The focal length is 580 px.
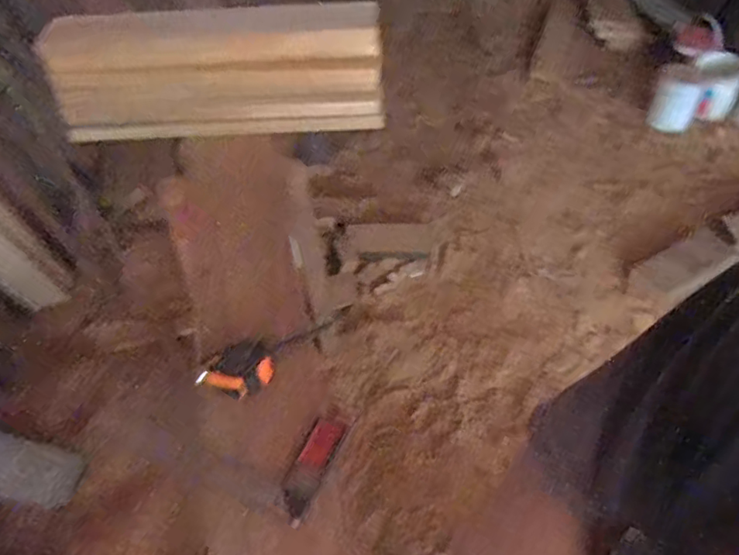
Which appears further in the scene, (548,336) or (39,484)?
(548,336)

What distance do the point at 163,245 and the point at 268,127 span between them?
969 mm

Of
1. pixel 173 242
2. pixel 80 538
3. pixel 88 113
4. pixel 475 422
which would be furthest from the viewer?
pixel 173 242

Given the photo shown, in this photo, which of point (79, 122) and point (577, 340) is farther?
point (577, 340)

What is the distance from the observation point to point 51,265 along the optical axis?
1.564 metres

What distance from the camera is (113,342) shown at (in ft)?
5.436

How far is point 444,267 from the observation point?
1.796 metres

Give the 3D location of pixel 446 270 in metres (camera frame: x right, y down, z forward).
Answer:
(0.241, -0.022, 1.792)

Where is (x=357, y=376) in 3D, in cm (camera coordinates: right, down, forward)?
(-3.2, 27.2, 157.5)

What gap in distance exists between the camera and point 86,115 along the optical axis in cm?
99.1

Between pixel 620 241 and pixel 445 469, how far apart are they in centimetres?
86.3

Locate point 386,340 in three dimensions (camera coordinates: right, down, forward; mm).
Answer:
(49, 174, 1581)

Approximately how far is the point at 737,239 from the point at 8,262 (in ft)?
6.573

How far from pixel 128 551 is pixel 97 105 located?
0.914 metres

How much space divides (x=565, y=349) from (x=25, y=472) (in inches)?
52.86

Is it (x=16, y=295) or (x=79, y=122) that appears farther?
(x=16, y=295)

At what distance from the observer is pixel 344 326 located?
1593 millimetres

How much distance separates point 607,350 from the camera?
1.615 metres

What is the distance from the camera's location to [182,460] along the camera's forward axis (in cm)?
152.9

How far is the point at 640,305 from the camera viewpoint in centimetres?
172.0

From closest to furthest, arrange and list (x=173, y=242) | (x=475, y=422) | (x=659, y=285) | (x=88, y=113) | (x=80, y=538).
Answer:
(x=88, y=113) < (x=80, y=538) < (x=475, y=422) < (x=659, y=285) < (x=173, y=242)

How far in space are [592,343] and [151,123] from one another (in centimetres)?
125.7

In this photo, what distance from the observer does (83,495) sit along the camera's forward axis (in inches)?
49.17
